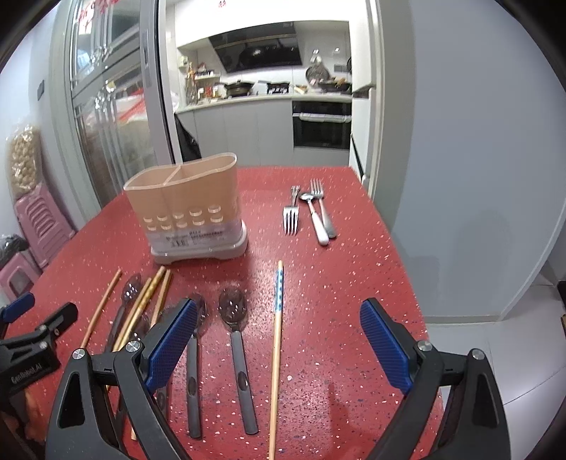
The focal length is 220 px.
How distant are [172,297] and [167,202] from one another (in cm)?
12.0

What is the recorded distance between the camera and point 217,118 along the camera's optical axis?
1.855 m

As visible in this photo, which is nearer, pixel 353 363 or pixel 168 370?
pixel 168 370

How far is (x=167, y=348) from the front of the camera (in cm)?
7.3

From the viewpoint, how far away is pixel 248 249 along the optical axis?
1.059ft

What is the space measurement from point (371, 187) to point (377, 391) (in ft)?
1.463

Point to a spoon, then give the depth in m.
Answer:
(311, 212), 0.383 m

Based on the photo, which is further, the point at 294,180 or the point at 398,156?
the point at 294,180

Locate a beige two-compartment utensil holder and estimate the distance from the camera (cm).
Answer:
(193, 208), 25.3 cm

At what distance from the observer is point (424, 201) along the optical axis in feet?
1.444

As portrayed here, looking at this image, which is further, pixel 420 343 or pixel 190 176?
pixel 190 176

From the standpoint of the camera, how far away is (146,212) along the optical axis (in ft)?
0.815

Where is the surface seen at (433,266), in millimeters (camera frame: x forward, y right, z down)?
(549, 486, 78)

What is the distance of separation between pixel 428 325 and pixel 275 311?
871mm

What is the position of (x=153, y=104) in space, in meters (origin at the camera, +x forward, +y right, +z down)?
(0.509, -0.396, -0.439)

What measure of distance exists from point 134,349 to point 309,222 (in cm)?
33.1

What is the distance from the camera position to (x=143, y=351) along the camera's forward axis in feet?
0.210

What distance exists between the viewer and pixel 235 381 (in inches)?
6.65

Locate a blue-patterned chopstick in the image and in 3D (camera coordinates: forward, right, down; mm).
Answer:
(277, 329), at (209, 0, 89)

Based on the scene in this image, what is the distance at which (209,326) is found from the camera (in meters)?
0.219
